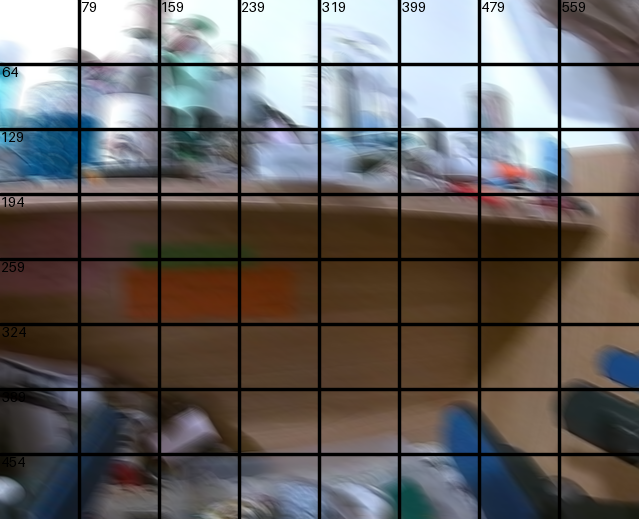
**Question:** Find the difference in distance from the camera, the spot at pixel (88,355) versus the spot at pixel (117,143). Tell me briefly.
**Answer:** Roughly 16.6 centimeters farther from the camera.

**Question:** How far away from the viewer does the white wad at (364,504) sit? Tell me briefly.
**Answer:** Approximately 31.9 centimeters.

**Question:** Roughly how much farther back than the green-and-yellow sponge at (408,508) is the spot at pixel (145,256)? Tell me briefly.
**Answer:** About 10.0 centimeters further away.

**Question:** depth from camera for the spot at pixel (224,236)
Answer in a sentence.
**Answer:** That's 45.1 centimeters.

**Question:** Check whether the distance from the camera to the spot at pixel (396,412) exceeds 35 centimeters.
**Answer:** yes

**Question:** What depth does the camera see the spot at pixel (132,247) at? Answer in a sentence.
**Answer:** It's roughly 41.5 centimeters from the lens.

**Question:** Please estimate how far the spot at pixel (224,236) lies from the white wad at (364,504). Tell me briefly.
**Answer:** Close to 33.7 centimeters.

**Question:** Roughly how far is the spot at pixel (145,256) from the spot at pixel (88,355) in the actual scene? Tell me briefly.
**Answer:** Estimated: 14.6 centimeters.

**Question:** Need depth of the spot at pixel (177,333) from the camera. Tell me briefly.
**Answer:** Depth: 44.1 centimeters.

